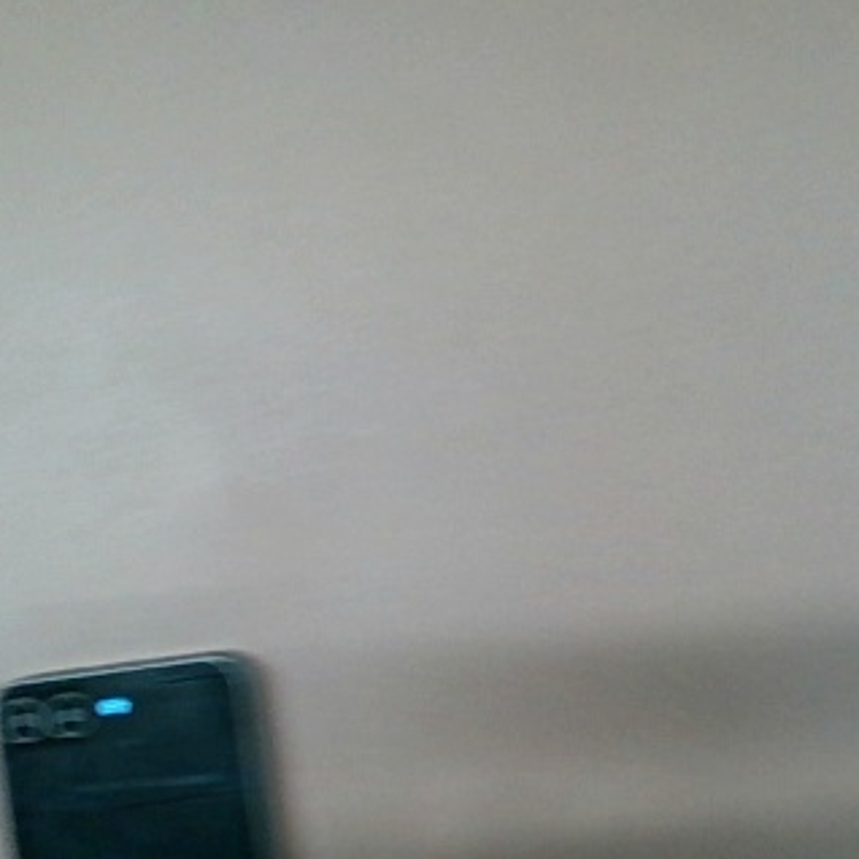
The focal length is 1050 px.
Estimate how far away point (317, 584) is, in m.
0.291
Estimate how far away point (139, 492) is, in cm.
29.5
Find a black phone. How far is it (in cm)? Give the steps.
Pixel: (136, 773)
Edges: (12, 830), (267, 799)
Apparent size = √((267 - 12)² + (830 - 799)²) = 257 px
Real size ≈ 7.5 cm
Distance = focal length × real size / apparent size = 1050 × 7.5 / 257 = 30.6 cm
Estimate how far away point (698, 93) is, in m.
0.281
